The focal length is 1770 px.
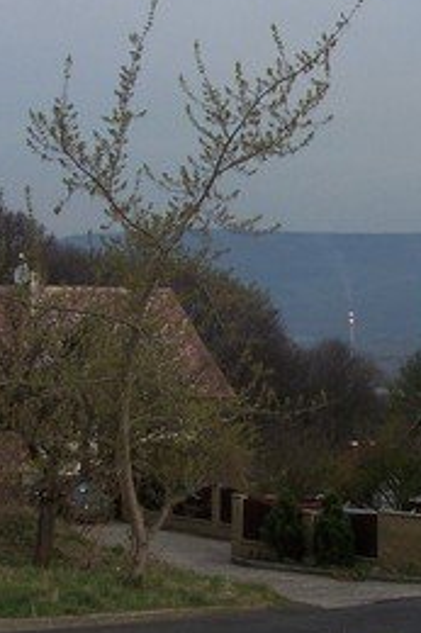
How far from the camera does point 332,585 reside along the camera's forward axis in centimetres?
3500

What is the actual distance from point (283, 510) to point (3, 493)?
53.4 feet

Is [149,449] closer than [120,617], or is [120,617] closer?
[120,617]

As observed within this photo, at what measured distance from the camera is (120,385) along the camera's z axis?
78.2 ft

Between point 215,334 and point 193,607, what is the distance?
4353mm

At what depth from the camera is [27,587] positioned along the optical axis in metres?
21.7

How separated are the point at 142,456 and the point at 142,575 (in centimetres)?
181

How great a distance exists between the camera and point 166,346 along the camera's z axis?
24156 mm

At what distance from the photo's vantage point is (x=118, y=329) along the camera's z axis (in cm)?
2398

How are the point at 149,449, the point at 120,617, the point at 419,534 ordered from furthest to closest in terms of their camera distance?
the point at 419,534 > the point at 149,449 > the point at 120,617

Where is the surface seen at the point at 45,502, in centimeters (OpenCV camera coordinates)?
(-232, 261, 2516)

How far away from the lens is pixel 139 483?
2960cm

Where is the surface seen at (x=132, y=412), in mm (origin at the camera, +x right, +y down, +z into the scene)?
(-1057, 1309, 24287)

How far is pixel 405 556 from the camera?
40.3m

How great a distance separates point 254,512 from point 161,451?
18.6 metres

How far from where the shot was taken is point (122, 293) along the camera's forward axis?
23.9 metres

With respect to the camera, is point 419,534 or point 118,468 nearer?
point 118,468

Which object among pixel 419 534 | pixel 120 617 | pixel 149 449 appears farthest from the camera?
pixel 419 534

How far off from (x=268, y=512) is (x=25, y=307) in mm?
18958

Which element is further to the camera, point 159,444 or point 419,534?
point 419,534

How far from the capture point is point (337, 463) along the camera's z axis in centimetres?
5225

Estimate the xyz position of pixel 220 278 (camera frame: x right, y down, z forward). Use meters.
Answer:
(0.13, -0.50, 23.73)

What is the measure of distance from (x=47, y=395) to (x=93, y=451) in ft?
4.29
